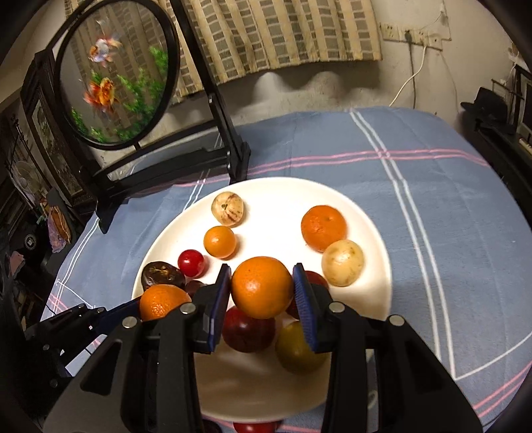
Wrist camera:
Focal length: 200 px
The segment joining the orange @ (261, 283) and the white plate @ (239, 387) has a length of 4.1 inches.
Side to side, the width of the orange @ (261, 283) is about 1.4 inches.
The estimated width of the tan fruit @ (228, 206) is 1.6 inches.
